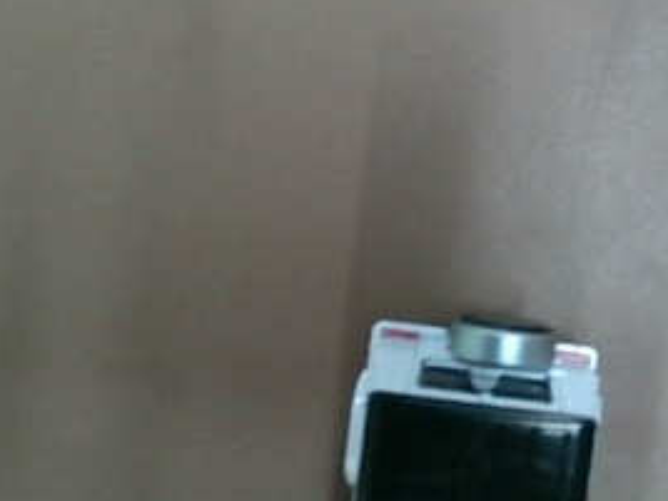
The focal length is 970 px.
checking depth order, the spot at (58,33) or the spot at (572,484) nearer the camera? The spot at (572,484)
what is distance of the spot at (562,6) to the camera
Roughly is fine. Approximately 220 millimeters
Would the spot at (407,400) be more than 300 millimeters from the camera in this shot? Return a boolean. False
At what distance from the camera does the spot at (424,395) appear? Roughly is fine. Approximately 181 millimeters
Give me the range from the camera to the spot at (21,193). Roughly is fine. Approximately 238 millimeters
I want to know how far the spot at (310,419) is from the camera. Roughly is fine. Approximately 233 millimeters
